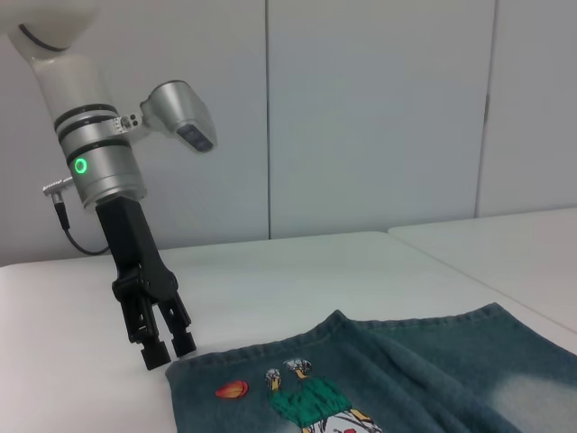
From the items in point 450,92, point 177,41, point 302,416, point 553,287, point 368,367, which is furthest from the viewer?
point 450,92

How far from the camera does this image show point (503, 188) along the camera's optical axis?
1.00 meters

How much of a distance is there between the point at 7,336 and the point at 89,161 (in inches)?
8.83

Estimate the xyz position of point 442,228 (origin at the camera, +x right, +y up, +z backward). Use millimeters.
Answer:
(253, -19, -937)

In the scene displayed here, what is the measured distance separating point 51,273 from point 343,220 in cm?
45.4

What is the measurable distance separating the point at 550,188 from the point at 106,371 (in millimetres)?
863

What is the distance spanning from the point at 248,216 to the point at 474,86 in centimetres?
43.9

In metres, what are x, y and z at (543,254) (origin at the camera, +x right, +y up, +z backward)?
(0.362, -0.054, -0.802)

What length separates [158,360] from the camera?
1.521 ft

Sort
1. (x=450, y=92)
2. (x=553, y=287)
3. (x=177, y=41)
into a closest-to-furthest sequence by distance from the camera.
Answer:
1. (x=553, y=287)
2. (x=177, y=41)
3. (x=450, y=92)

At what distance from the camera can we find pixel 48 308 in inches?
24.47

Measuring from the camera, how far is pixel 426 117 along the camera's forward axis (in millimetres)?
916

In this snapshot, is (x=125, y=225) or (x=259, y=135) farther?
(x=259, y=135)

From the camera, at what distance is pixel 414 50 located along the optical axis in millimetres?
877

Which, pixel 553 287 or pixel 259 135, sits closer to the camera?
pixel 553 287

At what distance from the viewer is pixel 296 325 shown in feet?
1.89

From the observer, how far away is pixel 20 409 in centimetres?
43.6

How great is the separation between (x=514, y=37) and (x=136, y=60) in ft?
2.01

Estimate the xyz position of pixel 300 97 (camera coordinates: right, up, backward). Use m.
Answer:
(0.010, 0.185, -0.845)

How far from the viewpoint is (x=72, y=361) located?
1.669 ft

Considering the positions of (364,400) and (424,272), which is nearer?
(364,400)

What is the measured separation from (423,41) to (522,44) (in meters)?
0.19

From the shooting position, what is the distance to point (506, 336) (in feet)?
1.79
